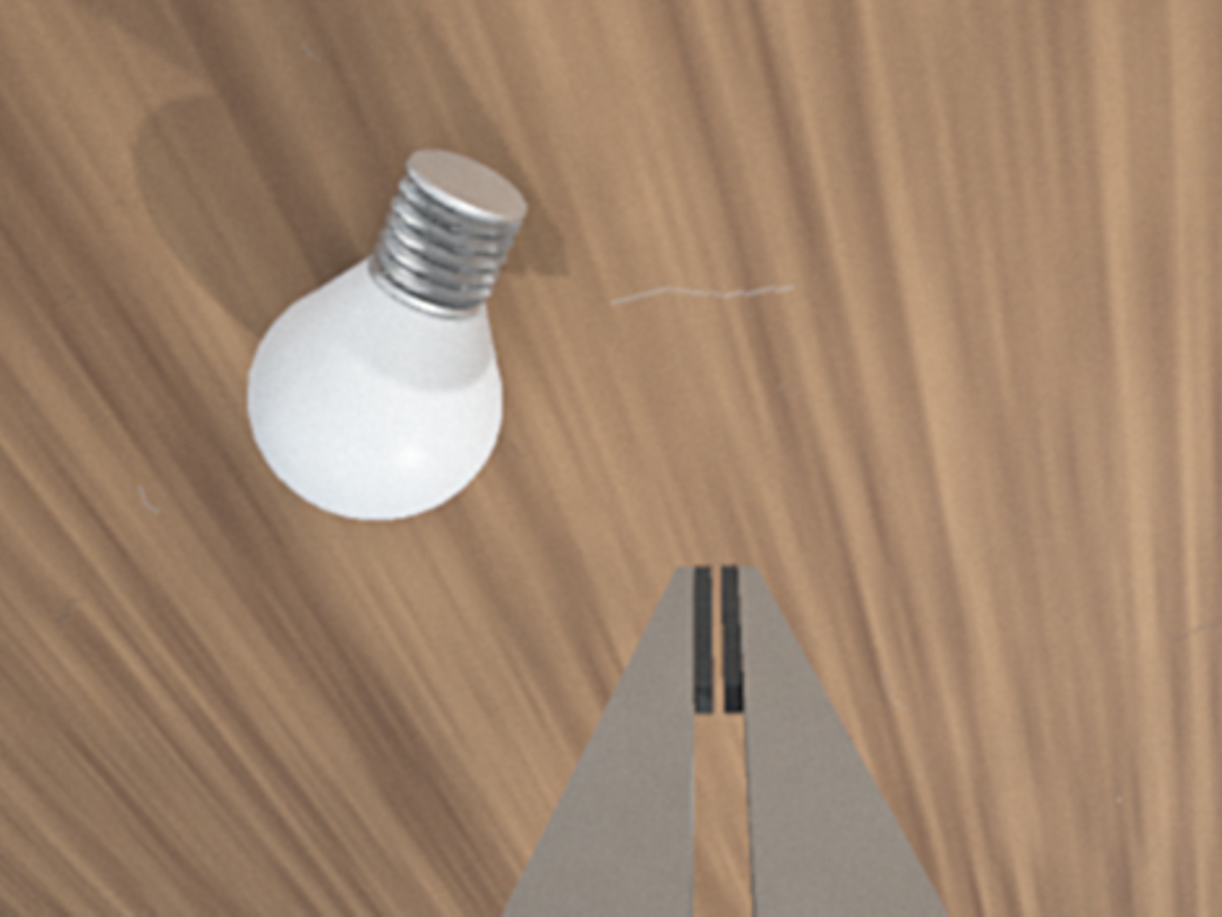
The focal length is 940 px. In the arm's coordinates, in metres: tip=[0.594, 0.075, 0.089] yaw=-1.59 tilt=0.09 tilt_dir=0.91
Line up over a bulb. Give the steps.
Bulb: at (395, 353)
Where the gripper would land: (728, 440)
Gap right in the image ≈ -0.035 m
Gap up in the image ≈ 0.025 m
Image right, in the arm's axes = (cos(yaw), sin(yaw)) = (cos(-1.59), sin(-1.59)) = (-0.019, -1.000)
Image up, in the arm's axes = (-sin(yaw), cos(yaw)) = (1.000, -0.019)
Move = gap right × image right + gap up × image up = -0.035 × (-0.019, -1.000) + 0.025 × (1.000, -0.019) = (0.026, 0.035) m
New position = tip + move = (0.594, 0.075) + (0.026, 0.035) = (0.620, 0.110) m
Distance to move = √(0.026² + 0.035²) = 0.044 m
Lined up before moving (within 0.02 m)? 0.044 ≥ 0.02, so no
